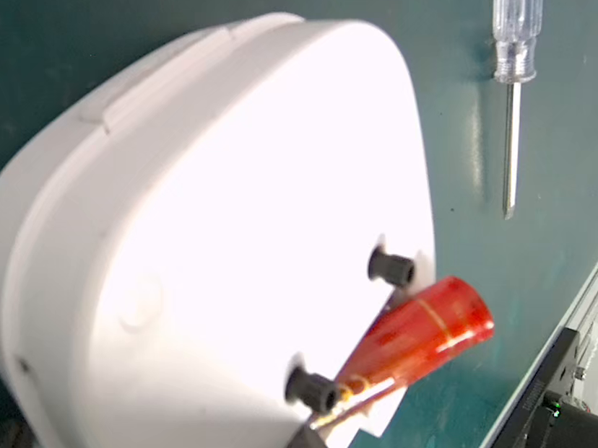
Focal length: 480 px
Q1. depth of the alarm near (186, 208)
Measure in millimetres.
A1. 66 millimetres.

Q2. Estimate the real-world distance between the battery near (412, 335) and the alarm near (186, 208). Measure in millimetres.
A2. 69 millimetres.

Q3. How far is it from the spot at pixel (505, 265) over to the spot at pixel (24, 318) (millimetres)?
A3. 287 millimetres.

